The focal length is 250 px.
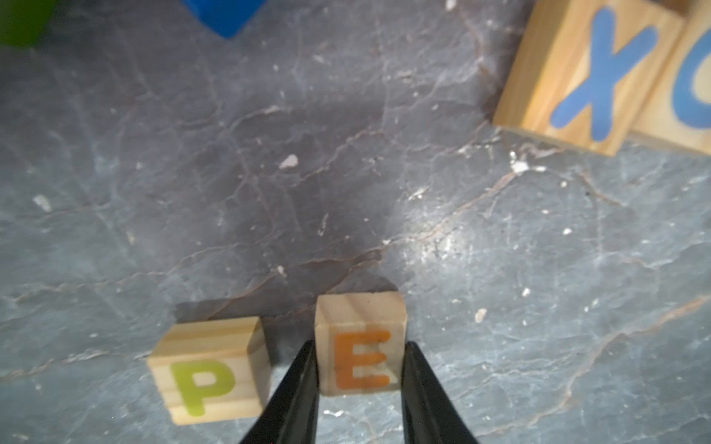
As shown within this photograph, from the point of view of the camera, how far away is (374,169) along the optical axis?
2.98 inches

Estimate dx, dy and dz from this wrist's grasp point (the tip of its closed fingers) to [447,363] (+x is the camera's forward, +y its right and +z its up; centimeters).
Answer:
(1.0, 3.8, -0.8)

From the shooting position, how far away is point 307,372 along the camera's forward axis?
0.251 feet

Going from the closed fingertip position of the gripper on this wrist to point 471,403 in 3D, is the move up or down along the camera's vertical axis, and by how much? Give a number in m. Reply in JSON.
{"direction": "down", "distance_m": 0.031}

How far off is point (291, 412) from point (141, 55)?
0.300 feet

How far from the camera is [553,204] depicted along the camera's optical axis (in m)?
0.085

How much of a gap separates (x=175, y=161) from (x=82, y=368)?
0.282ft

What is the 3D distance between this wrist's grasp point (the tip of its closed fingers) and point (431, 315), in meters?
0.032

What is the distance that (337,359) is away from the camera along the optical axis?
0.272 feet

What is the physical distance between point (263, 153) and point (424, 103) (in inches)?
1.88

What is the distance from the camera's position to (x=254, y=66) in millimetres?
64

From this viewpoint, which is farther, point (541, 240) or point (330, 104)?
point (541, 240)

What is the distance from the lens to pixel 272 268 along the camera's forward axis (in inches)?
3.30

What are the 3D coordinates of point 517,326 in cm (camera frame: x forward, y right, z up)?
(10.2, 6.5, -4.2)

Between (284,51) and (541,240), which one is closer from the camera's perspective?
(284,51)

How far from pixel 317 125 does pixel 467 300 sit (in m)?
0.080

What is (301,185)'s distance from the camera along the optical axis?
75 mm

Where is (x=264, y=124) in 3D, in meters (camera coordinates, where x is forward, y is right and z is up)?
(0.069, -0.026, 0.024)

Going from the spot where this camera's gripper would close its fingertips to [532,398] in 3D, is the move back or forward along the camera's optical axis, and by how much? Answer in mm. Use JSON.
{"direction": "forward", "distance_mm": 22}

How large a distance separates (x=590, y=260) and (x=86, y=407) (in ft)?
0.662

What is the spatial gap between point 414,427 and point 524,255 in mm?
66

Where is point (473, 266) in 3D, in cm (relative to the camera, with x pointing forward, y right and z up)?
(9.0, 4.2, -1.7)

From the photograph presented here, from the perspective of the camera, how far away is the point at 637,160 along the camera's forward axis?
0.268ft

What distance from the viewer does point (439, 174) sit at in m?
0.078

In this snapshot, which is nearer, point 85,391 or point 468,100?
point 468,100
